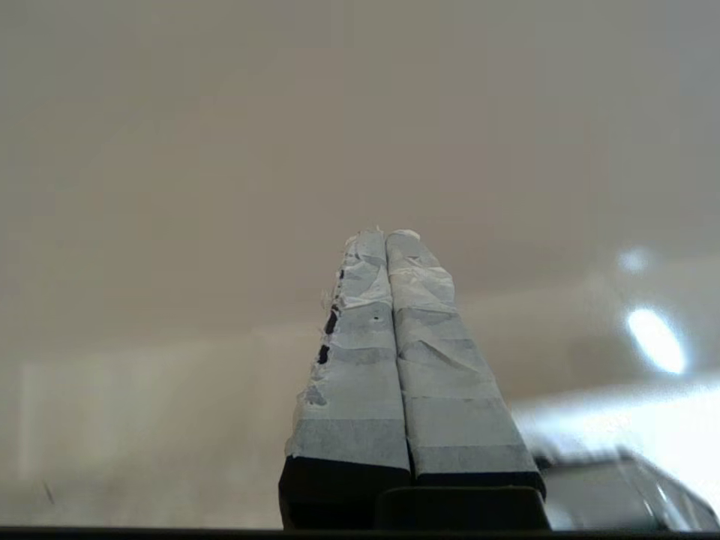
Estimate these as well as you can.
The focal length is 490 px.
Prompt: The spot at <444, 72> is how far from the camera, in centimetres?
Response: 25.3 cm.

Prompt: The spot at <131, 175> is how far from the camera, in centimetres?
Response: 23.4 cm.

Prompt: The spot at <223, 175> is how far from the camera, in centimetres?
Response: 23.5 cm.

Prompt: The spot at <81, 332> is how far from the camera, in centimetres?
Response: 21.2 cm.

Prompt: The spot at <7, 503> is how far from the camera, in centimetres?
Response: 19.0 cm.

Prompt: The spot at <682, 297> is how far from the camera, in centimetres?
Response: 22.2 cm.

